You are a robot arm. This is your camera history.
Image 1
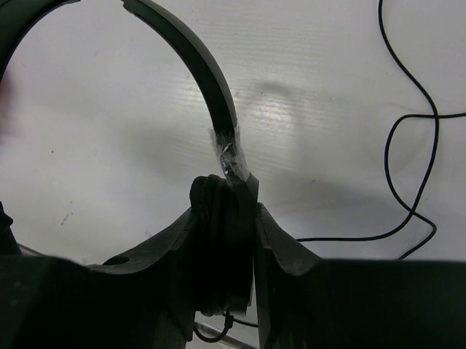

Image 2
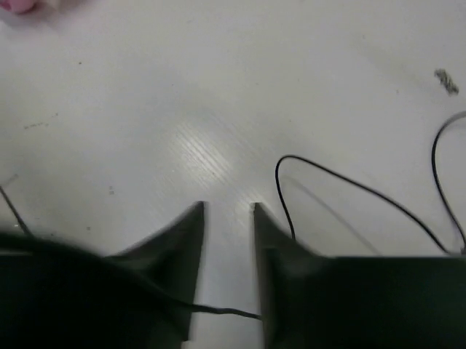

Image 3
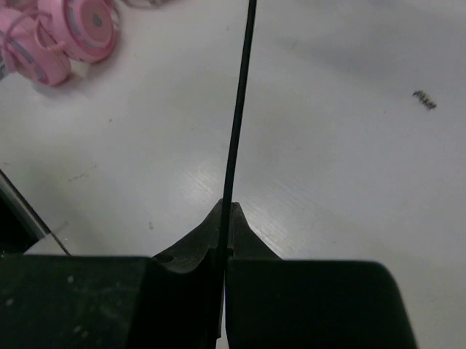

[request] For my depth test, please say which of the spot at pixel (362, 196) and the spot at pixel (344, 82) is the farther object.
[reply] the spot at pixel (344, 82)
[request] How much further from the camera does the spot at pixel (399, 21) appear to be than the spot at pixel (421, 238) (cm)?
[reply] approx. 10.5 cm
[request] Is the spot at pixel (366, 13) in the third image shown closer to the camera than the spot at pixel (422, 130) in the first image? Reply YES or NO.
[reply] NO
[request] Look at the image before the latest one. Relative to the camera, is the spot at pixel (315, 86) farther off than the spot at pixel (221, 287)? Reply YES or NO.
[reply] YES
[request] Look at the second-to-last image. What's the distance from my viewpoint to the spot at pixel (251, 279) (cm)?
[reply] approx. 23.4 cm
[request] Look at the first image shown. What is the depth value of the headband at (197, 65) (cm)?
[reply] approx. 11.4 cm
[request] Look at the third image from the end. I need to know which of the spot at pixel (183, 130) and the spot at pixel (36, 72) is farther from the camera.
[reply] the spot at pixel (36, 72)
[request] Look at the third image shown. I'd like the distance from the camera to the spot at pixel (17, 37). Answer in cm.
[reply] approx. 34.9 cm
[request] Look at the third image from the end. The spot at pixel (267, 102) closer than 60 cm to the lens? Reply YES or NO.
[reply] YES
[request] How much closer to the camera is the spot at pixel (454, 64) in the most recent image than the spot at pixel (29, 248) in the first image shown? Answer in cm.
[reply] 6.6 cm
